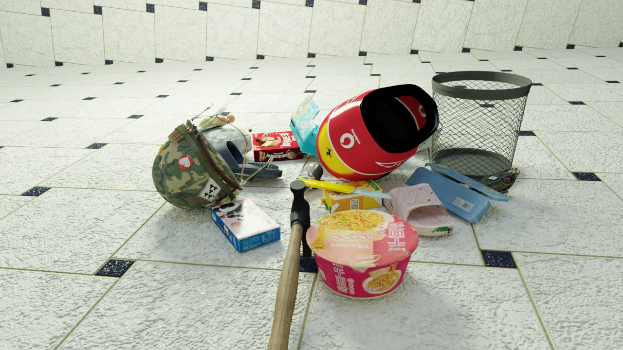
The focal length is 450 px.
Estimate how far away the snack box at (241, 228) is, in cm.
88.1
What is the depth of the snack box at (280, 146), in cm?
128.9
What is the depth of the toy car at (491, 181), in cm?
98.5
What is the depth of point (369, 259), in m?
0.69
